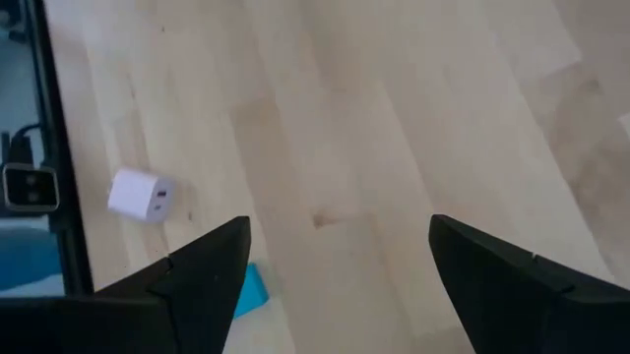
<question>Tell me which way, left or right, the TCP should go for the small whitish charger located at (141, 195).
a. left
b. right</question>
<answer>a</answer>
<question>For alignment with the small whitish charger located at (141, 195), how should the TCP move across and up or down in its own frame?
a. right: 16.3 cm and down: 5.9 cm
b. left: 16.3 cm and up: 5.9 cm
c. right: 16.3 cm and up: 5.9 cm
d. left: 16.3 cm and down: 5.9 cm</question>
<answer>d</answer>
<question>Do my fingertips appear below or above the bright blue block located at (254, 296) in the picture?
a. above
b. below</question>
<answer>a</answer>
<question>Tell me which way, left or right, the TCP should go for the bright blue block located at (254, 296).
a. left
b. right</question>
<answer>a</answer>
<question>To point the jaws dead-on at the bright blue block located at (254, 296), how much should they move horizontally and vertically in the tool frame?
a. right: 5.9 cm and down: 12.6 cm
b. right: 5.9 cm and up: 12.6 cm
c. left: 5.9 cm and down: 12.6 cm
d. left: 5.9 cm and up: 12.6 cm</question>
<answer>c</answer>
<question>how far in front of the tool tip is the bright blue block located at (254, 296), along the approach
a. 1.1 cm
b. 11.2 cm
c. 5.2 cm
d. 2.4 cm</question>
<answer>b</answer>
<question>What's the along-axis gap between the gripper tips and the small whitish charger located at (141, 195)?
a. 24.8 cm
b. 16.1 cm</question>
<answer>b</answer>
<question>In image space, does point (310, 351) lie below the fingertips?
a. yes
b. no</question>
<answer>a</answer>
